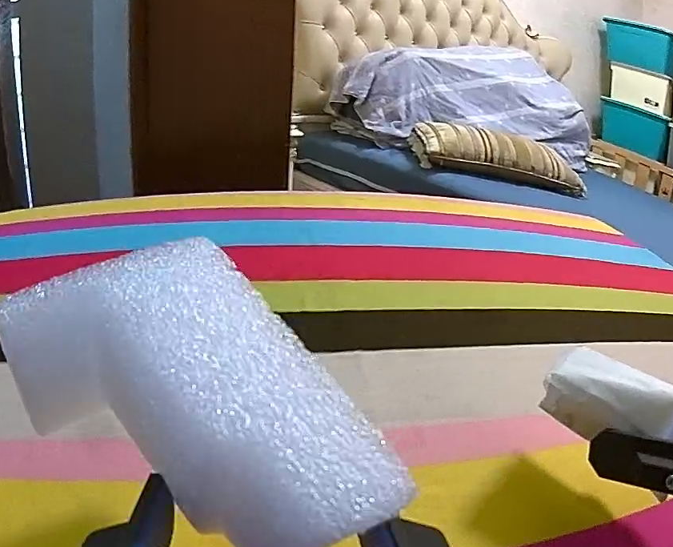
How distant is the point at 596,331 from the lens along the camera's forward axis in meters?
0.32

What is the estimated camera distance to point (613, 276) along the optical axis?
0.44 metres

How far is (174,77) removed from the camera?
0.72 m

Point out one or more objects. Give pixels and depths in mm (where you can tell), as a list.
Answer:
- bed [626, 199]
- white foam block [195, 390]: 99 mm

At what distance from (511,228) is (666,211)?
162.9 centimetres

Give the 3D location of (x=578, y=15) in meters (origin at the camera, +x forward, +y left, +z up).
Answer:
(2.684, -1.653, 1.784)

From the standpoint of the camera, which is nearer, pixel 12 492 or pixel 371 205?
pixel 12 492

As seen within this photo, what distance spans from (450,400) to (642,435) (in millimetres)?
101

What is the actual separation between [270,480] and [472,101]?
1.95 metres

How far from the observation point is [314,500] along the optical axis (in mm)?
88

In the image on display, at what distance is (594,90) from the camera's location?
116.50 inches

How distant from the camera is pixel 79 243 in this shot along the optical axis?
0.37 meters

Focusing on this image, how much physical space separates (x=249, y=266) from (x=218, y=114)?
52.1 cm

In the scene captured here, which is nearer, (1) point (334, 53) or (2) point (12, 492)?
(2) point (12, 492)

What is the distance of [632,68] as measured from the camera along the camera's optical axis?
268.2cm

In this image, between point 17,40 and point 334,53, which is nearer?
point 17,40

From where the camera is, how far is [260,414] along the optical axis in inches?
3.91

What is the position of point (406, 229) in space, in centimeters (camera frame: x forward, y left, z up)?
(45.9, -6.6, 4.2)
